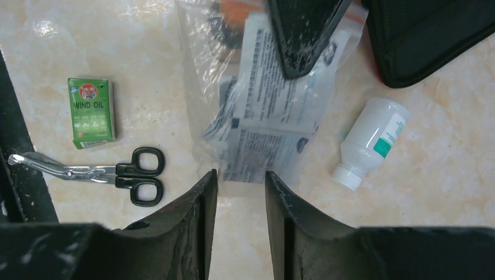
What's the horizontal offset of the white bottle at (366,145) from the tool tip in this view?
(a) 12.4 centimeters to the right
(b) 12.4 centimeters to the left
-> a
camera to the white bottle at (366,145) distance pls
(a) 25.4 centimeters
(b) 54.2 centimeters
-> a
